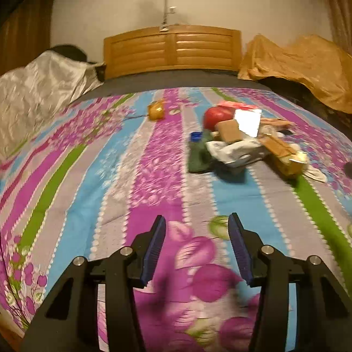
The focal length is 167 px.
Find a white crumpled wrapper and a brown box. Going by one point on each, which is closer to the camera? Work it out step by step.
White crumpled wrapper: pixel (236, 152), depth ≈ 24.8 cm
Brown box: pixel (230, 130), depth ≈ 27.7 cm
Comparison: 24.8 < 27.7
Closer: white crumpled wrapper
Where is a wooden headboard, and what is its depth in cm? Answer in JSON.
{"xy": [173, 50], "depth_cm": 134.2}
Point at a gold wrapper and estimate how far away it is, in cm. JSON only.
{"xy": [156, 109], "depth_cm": 44.5}
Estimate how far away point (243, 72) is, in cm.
120.7
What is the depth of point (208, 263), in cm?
15.4
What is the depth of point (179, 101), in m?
0.605
